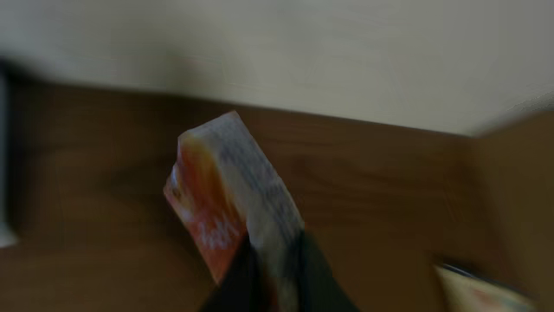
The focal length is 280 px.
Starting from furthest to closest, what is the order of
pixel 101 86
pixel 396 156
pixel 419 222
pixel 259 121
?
pixel 396 156
pixel 419 222
pixel 259 121
pixel 101 86

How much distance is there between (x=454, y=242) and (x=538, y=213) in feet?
0.55

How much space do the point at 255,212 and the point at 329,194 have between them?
330 mm

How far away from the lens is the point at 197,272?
27.6 centimetres

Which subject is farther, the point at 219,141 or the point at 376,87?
the point at 376,87

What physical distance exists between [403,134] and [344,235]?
0.27 metres

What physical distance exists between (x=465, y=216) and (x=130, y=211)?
585 mm

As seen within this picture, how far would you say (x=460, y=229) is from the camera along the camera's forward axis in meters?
0.52

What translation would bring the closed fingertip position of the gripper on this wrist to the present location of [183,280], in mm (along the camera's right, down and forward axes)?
(-86, 85, 173)

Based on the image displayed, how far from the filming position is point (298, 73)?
324 millimetres

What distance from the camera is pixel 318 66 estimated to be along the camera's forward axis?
1.051ft

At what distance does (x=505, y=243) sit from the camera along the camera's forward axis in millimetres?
551

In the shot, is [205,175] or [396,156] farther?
[396,156]

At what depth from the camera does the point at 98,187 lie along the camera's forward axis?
262 mm

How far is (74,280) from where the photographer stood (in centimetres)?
22.8

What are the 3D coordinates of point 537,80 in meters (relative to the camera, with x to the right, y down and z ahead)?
(0.447, -0.126, 0.472)

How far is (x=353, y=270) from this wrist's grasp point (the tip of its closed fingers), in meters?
0.32

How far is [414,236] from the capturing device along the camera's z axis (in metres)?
0.45

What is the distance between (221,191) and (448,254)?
0.53 metres

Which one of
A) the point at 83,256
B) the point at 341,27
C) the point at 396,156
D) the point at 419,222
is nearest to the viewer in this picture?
the point at 83,256

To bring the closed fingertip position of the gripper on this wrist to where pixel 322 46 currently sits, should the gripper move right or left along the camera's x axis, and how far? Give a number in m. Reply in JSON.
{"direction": "right", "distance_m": 0.050}

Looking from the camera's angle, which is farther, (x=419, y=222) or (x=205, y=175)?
(x=419, y=222)

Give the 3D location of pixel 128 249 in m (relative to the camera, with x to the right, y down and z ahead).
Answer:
(-0.133, 0.086, 0.255)

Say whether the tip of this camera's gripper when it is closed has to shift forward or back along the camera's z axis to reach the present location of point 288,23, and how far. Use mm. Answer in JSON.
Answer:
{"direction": "forward", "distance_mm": 155}

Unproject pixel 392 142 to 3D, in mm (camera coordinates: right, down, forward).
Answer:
(220, -23, 521)

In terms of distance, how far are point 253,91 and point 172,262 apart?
20.8 cm

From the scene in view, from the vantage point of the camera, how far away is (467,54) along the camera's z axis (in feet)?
1.19
